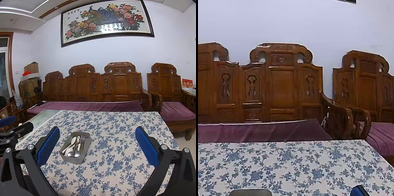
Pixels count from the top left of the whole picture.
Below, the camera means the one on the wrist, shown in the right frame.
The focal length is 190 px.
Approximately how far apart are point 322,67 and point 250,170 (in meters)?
1.212

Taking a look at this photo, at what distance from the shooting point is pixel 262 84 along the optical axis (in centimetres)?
152.6

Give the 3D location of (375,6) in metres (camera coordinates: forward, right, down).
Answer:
(1.628, 0.822, -0.970)

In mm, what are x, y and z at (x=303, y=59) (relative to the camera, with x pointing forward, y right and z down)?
(1605, 64, -340)

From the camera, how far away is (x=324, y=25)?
5.211ft

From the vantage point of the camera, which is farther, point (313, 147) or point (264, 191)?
point (313, 147)

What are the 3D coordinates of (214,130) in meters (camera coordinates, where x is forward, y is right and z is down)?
(1.260, -0.592, 0.224)

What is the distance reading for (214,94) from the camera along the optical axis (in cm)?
144.7

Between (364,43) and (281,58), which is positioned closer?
(281,58)

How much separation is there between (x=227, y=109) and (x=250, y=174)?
94.0 centimetres

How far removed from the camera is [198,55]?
4.656 ft

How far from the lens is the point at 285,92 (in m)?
1.557

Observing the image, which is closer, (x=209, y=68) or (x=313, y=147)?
(x=313, y=147)

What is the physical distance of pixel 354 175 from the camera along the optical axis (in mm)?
656

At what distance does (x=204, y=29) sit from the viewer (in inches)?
55.79

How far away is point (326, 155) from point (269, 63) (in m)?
0.984

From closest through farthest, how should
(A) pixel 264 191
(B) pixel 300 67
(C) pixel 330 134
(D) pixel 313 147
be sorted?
(A) pixel 264 191, (D) pixel 313 147, (C) pixel 330 134, (B) pixel 300 67

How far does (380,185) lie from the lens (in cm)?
59.5

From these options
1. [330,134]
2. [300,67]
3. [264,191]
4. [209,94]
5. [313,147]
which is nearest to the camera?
[264,191]

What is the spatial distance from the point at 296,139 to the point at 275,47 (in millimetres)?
795

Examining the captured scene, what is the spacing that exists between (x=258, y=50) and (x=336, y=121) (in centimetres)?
84.5

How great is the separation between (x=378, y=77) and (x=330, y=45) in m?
0.561

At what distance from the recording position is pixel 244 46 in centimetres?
151.0
